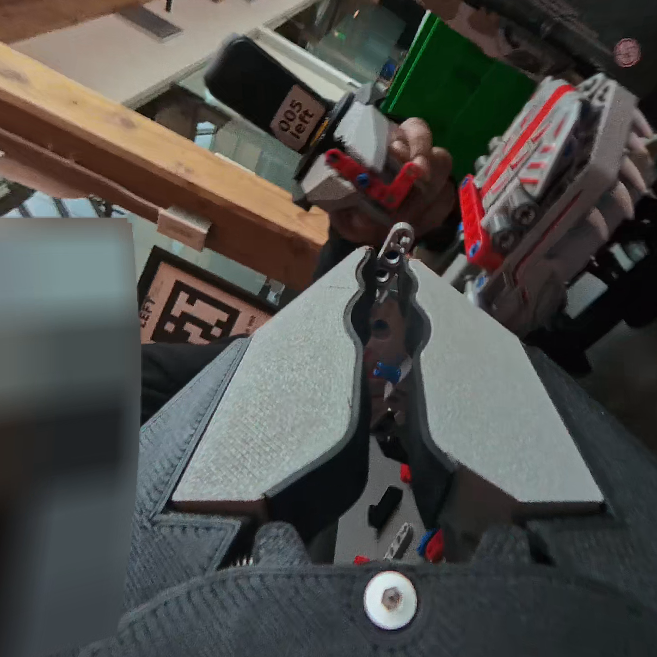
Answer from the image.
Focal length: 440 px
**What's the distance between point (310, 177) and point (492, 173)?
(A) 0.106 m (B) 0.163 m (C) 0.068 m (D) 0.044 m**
(B)

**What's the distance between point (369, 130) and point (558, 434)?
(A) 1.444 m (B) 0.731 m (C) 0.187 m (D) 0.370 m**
(C)

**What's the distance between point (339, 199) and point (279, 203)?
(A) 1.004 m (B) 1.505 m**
(A)

